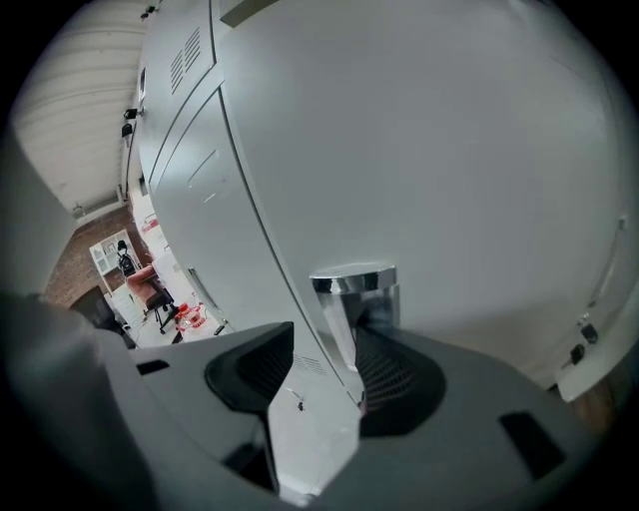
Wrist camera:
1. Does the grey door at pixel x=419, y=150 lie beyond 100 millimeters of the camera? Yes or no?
no
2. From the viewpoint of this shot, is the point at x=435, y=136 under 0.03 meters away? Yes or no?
no
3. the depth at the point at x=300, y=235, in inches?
4 inches, roughly.
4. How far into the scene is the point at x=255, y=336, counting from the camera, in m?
That's 0.07 meters.
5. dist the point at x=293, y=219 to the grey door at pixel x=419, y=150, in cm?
Estimated: 8 centimeters.
